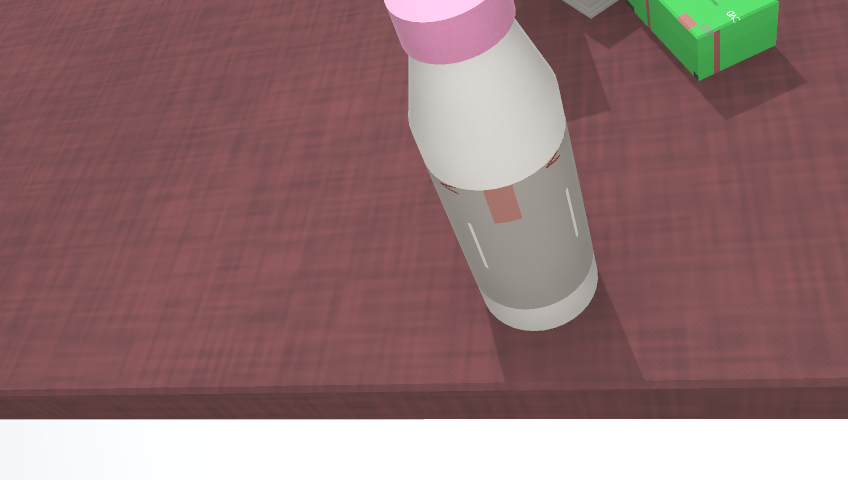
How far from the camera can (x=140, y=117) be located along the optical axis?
0.42 m

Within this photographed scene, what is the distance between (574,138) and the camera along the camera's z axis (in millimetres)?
328

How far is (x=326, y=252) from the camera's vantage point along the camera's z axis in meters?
0.33

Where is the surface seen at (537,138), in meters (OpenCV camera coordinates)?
(0.030, -0.027, 0.211)

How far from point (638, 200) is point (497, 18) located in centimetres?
13.5

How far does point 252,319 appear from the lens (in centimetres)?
32.1

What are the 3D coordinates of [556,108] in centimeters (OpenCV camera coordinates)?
(3.5, -3.5, 21.4)

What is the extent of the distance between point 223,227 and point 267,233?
2.4cm

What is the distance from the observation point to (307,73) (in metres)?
0.41

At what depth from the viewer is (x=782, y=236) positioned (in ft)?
0.90

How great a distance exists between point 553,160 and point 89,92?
32.7cm

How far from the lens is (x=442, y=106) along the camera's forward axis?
20.4 cm

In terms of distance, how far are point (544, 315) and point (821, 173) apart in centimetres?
11.3

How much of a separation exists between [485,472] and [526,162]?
3.064 ft

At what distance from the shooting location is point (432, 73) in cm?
19.9

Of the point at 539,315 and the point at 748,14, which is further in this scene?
the point at 748,14

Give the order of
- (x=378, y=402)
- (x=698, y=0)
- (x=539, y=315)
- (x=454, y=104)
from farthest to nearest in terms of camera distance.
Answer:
(x=698, y=0), (x=378, y=402), (x=539, y=315), (x=454, y=104)

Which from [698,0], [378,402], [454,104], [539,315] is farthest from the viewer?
[698,0]

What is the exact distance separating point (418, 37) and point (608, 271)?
0.13 metres

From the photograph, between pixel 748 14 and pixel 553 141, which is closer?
pixel 553 141

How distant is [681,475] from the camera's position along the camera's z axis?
1009 mm

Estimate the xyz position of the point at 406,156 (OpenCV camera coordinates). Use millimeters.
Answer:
(-8, -36, 350)

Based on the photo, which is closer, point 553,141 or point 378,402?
point 553,141
